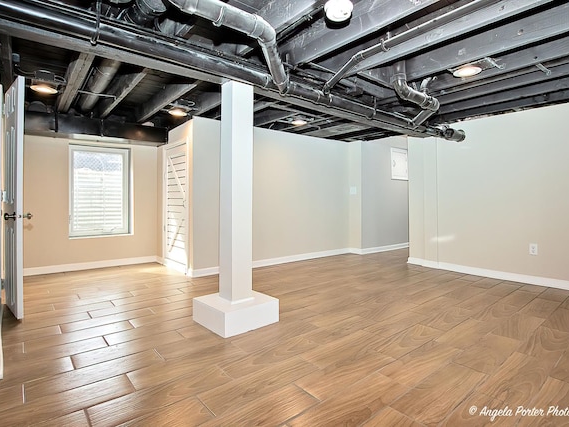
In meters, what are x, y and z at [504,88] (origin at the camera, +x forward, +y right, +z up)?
(3.41, 2.30, 1.31)

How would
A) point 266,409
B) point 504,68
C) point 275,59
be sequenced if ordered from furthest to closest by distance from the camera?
point 504,68 → point 275,59 → point 266,409

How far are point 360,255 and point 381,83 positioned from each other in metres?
3.54

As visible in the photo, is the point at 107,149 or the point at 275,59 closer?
the point at 275,59

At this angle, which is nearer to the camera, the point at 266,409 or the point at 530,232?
the point at 266,409

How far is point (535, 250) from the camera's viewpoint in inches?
157

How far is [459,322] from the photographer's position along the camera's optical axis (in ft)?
9.07

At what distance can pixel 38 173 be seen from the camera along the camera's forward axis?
4.74 metres

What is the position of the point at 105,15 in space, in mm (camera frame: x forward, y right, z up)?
(2100, -1104, 1226)

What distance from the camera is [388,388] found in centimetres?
181

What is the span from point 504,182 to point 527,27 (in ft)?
8.09

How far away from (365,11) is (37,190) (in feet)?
15.9

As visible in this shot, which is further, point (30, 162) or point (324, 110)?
point (30, 162)

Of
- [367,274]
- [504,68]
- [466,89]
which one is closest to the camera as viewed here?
[504,68]

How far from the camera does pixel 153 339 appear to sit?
2498mm

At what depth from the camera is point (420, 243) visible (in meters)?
5.25

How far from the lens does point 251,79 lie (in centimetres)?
263

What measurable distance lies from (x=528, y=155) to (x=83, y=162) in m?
6.16

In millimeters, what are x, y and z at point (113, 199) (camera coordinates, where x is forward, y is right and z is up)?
(5397, -2713, 223)

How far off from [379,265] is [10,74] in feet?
16.2

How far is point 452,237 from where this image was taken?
4.79 meters

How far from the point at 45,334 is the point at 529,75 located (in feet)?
15.8

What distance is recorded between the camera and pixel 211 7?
5.73ft
